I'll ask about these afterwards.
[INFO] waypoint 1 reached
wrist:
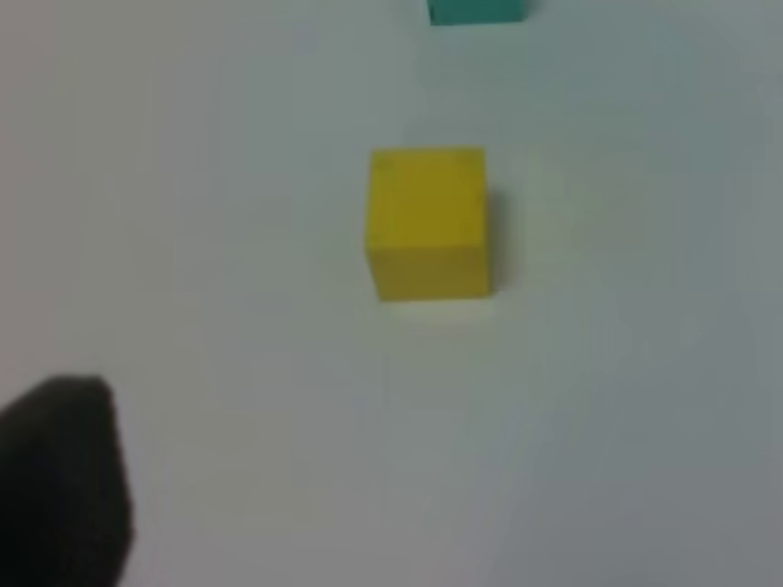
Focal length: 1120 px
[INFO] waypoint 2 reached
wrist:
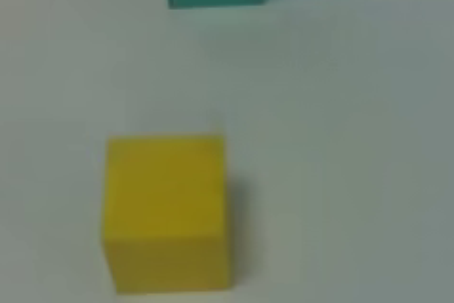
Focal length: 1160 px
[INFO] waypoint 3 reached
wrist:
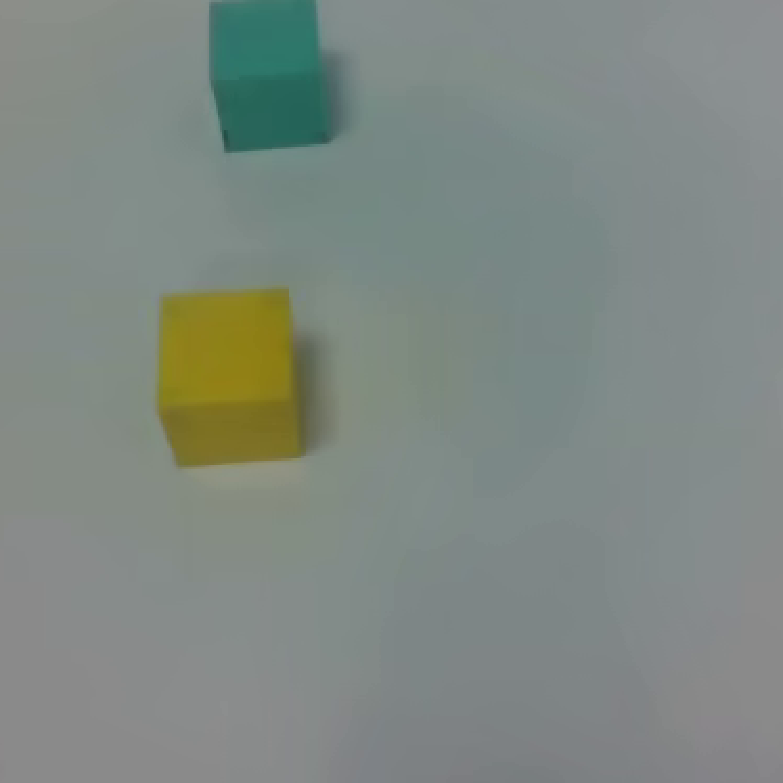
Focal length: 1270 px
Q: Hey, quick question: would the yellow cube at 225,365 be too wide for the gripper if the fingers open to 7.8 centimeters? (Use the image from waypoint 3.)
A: No.
